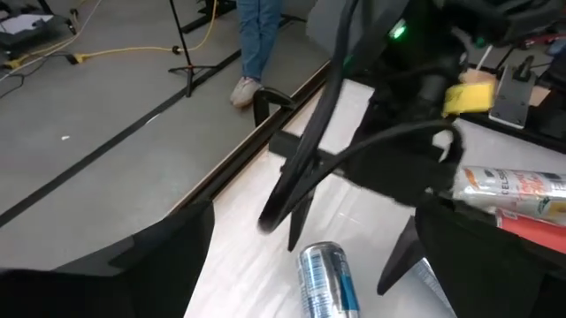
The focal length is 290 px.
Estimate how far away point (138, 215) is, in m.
1.281
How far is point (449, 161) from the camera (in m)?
0.155
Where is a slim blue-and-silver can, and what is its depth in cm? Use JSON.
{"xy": [329, 297], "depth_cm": 24.9}
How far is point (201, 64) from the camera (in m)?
2.099
